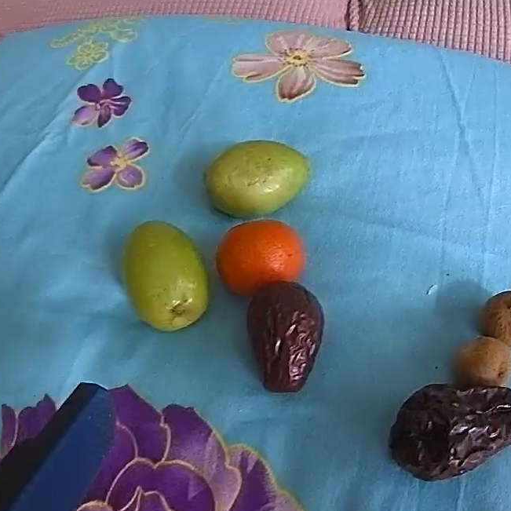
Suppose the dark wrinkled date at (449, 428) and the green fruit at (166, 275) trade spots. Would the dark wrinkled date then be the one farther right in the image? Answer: no
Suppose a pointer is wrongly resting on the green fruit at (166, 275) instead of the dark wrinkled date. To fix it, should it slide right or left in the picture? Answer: right
